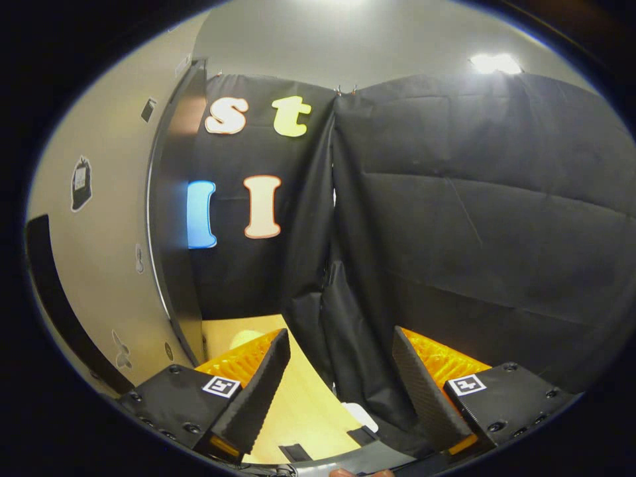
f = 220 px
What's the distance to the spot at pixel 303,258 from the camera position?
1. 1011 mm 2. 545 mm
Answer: 1
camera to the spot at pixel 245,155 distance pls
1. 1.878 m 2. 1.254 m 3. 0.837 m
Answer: 3
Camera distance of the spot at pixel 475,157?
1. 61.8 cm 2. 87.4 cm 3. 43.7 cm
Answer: 3
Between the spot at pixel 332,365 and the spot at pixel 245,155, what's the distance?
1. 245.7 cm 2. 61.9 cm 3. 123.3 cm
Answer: 3
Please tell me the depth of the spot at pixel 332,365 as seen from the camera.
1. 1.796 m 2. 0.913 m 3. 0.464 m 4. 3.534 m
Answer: 2
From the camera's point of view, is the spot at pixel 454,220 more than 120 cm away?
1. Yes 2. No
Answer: 2
